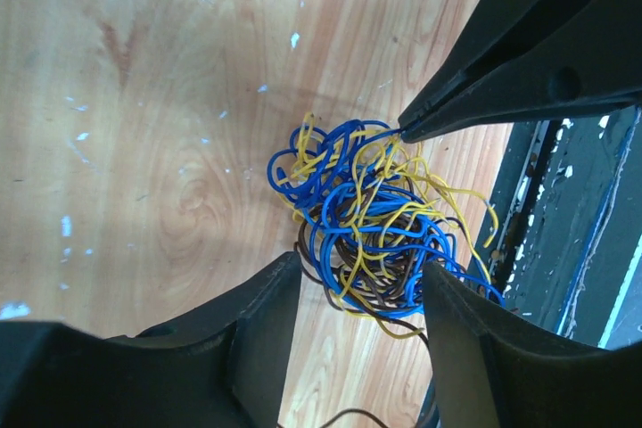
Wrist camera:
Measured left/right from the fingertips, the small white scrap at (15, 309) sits 14.4 cm left.
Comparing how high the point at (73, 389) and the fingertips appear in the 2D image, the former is lower.
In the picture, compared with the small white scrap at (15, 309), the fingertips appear higher.
